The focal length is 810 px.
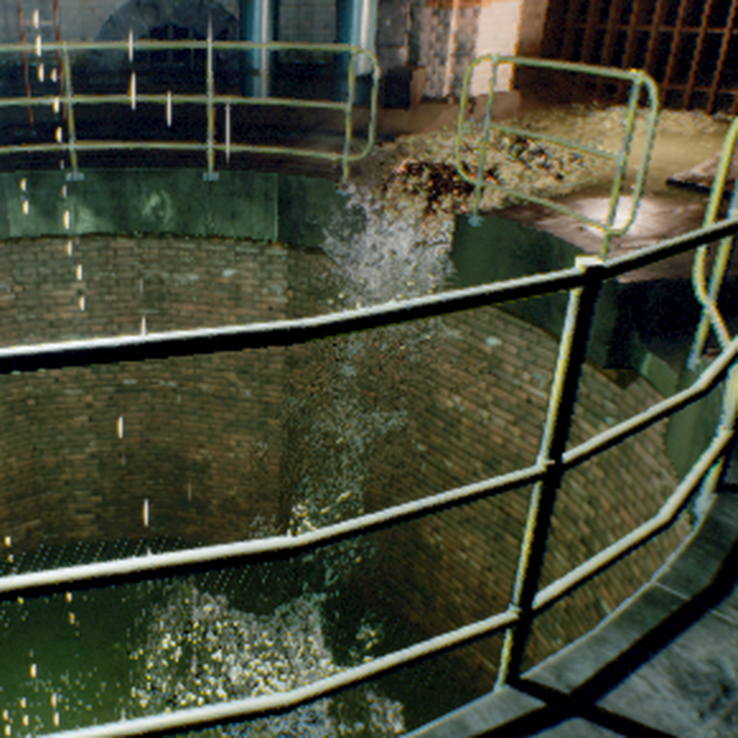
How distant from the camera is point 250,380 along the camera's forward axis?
31.2 ft

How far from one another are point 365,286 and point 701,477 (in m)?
5.70

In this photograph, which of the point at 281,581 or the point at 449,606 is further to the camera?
the point at 281,581

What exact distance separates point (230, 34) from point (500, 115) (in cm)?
370

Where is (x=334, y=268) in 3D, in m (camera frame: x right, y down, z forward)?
(-0.42, -1.06, 8.60)

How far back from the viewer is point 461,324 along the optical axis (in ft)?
26.1

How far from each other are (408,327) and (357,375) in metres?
0.87

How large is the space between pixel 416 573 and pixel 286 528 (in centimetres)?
181

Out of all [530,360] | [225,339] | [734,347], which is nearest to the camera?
[225,339]

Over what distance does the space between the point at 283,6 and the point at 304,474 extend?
6138 mm

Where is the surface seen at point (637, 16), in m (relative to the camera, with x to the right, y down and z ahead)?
(3.50, -4.83, 12.07)

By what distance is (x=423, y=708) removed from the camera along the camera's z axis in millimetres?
9865

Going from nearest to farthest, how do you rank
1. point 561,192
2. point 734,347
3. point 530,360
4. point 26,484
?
point 734,347, point 530,360, point 561,192, point 26,484

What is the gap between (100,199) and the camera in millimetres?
8216

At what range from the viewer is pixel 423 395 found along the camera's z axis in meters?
8.58

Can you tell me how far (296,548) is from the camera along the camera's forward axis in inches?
68.5

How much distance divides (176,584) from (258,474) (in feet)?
7.43

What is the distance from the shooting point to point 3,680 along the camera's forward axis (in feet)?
34.6

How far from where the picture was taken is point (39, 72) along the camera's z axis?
410 inches

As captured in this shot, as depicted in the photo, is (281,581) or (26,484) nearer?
(26,484)

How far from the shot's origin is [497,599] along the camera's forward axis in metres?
8.46

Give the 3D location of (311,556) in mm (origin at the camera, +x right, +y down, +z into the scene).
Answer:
(-787, 2327, 10262)

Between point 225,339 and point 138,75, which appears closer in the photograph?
point 225,339
